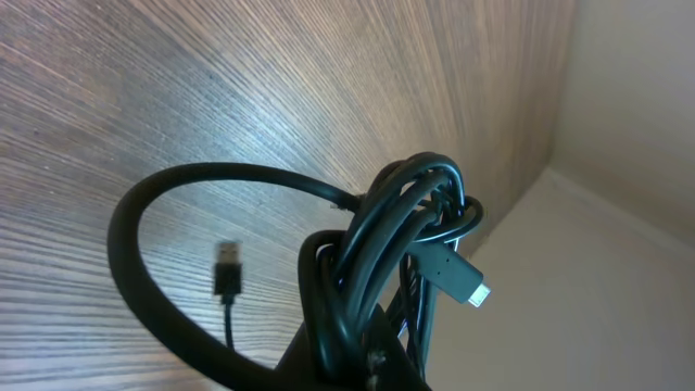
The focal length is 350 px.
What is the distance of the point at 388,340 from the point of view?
0.07m

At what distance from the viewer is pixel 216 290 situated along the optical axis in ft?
1.03

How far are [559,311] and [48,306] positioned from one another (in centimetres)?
89.0

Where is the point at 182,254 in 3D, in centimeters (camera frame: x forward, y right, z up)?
(26.4, -12.4, -4.4)

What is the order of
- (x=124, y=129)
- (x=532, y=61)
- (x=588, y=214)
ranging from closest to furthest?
(x=124, y=129) → (x=532, y=61) → (x=588, y=214)

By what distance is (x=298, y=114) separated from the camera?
10.20 inches

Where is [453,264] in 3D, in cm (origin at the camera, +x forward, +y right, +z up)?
(14.4, 4.3, -2.8)

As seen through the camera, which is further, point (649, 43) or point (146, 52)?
point (649, 43)

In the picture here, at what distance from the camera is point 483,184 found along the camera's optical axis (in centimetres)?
63.1

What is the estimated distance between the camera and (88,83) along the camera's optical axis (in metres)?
0.16

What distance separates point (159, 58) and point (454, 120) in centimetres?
33.1

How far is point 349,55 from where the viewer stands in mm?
258

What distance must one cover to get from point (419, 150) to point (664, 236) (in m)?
0.70

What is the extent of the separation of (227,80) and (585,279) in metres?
0.87

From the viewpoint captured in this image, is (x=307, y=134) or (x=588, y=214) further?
(x=588, y=214)

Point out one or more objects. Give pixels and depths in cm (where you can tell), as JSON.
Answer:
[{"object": "small metal-tipped plug", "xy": [467, 285], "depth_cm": 14.6}, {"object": "table", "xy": [217, 98], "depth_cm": 21.1}, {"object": "cables", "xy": [402, 227]}, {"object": "flat dark plug", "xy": [227, 270], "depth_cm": 30.7}]

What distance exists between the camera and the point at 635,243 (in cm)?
77.1

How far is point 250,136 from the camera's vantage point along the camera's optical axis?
24.2cm
